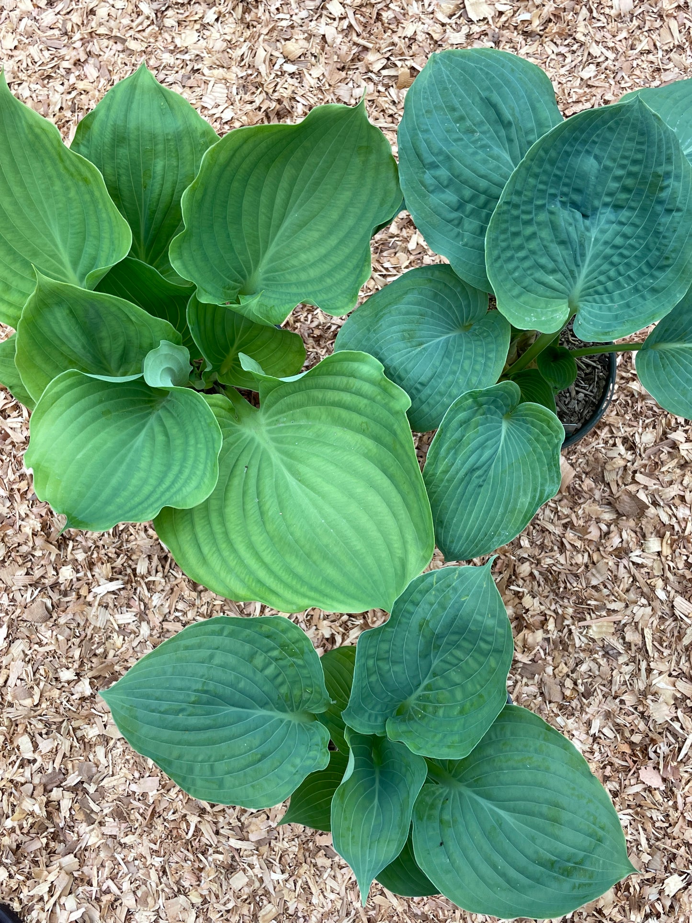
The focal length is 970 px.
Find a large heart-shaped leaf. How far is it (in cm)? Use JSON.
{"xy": [310, 494], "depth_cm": 69.9}
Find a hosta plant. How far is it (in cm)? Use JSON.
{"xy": [387, 748], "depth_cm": 72.9}
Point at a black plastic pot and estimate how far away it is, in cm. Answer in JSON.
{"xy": [599, 406], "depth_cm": 86.7}
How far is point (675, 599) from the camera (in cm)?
91.5
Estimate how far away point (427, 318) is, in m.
0.741
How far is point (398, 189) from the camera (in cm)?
71.1
